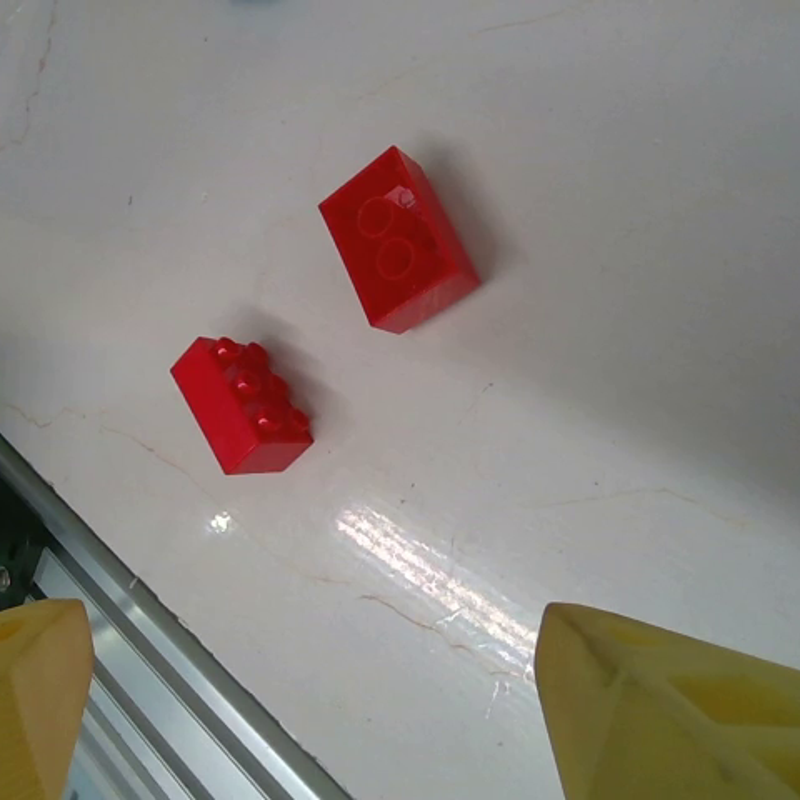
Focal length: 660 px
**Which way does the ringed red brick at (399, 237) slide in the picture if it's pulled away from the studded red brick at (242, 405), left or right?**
right

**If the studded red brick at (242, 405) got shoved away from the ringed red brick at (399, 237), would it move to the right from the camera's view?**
no

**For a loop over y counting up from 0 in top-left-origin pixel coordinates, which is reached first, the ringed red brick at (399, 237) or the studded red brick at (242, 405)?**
the ringed red brick

